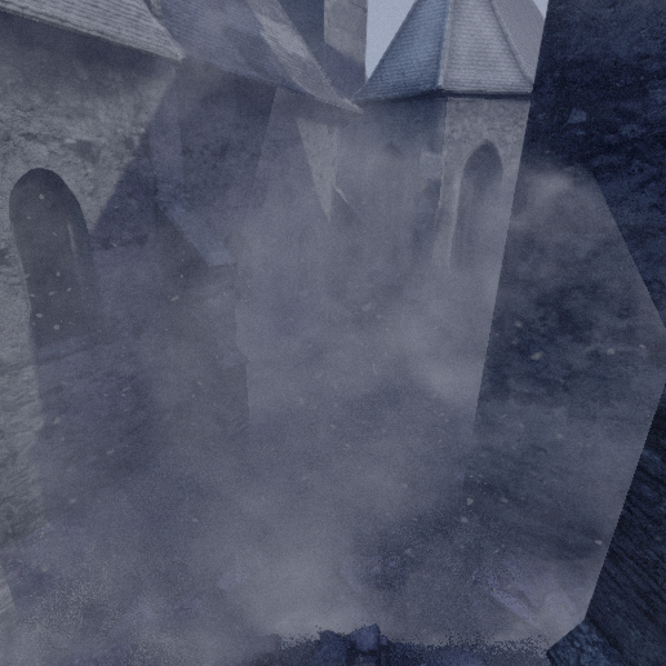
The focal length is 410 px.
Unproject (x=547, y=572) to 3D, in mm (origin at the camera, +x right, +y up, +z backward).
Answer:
(3186, -3550, -6174)

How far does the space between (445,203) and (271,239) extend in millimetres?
5077

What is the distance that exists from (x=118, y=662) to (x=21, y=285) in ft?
16.2

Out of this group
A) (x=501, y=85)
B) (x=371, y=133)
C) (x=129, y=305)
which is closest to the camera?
(x=129, y=305)

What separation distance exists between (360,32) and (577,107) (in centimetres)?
1571

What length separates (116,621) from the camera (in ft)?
16.9

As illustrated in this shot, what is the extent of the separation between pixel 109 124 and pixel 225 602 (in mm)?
6956

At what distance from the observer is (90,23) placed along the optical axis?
5463mm

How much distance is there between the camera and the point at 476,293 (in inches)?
502

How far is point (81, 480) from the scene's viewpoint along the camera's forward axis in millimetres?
7063

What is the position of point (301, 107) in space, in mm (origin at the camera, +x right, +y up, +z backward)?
(-808, 5726, -10449)

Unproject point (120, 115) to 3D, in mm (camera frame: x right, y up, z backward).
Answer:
(-3302, 3382, -6374)

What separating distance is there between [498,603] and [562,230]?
4803mm

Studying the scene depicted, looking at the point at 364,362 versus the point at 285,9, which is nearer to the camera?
the point at 364,362

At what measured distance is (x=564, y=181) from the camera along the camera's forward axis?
498 cm

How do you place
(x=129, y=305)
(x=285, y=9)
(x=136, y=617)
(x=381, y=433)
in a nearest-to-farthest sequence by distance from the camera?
(x=136, y=617) < (x=129, y=305) < (x=381, y=433) < (x=285, y=9)

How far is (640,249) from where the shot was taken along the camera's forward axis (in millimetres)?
4771

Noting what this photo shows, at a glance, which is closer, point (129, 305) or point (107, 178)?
point (107, 178)

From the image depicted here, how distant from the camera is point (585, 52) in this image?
4.58 m

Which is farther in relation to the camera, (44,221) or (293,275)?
(293,275)

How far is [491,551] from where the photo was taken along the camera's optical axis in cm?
616

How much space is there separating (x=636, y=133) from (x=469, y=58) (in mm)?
8365

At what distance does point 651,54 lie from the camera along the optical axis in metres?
4.31
